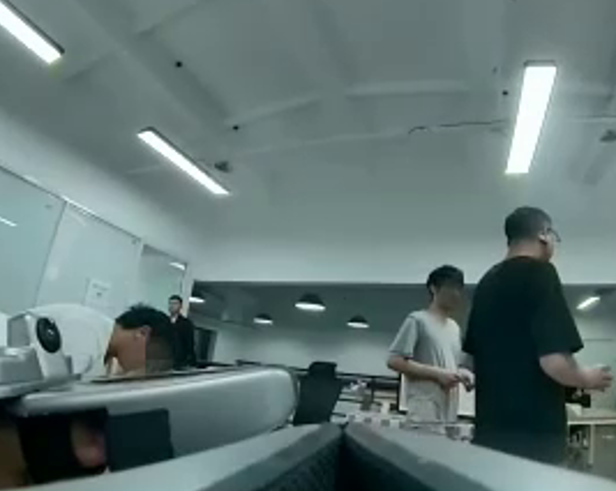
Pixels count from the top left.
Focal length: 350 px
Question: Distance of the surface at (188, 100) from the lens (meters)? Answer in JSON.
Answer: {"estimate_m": 3.410}

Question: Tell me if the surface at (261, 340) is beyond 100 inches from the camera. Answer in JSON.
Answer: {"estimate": true}

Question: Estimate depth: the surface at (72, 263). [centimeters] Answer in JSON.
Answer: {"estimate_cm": 328.0}

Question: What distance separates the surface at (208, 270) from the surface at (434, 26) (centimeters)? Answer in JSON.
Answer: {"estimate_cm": 406.0}

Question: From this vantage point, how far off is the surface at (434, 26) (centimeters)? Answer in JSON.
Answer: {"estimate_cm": 235.1}

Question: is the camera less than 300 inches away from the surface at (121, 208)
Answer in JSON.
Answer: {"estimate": true}

